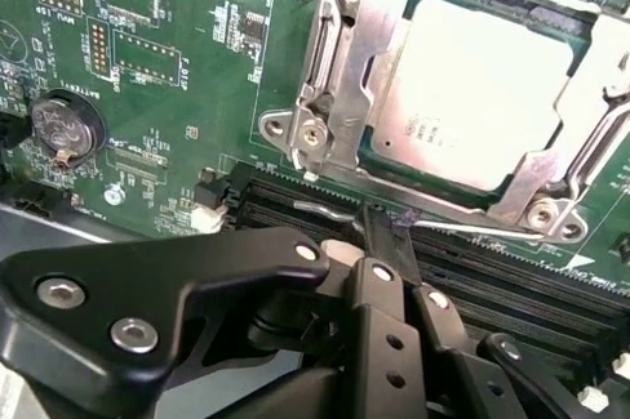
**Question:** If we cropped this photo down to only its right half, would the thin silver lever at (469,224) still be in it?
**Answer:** yes

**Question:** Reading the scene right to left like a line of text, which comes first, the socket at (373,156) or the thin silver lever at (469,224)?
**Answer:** the thin silver lever

